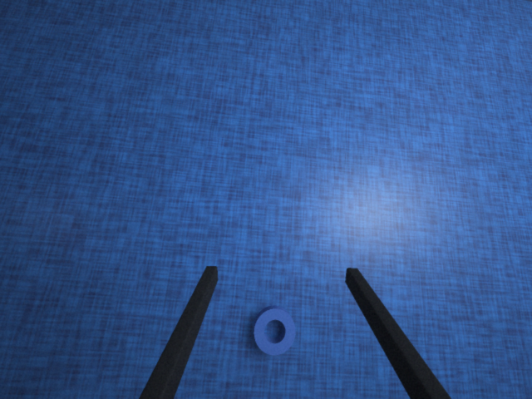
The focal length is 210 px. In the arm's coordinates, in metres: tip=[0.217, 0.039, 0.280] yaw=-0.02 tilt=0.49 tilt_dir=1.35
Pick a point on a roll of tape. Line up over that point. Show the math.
Roll of tape: at (279, 341)
Going straight down, the gripper lands at: (259, 258)
Offset right in the image ≈ 0.031 m
Offset up in the image ≈ -0.118 m
Image right, in the arm's axes = (cos(yaw), sin(yaw)) = (cos(-0.02), sin(-0.02)) = (1.000, -0.020)
Image up, in the arm's axes = (-sin(yaw), cos(yaw)) = (0.020, 1.000)
Move = offset right · image right + offset up · image up = 0.031 · (1.000, -0.020) + (-0.118) · (0.020, 1.000) = (0.029, -0.119) m
Target = tip + move = (0.217, 0.039) + (0.029, -0.119) = (0.246, -0.080) m
Length of the move = √(0.029² + (-0.119)²) = 0.122 m
Lined up before moving (within 0.02 m)? 0.122 ≥ 0.02, so no
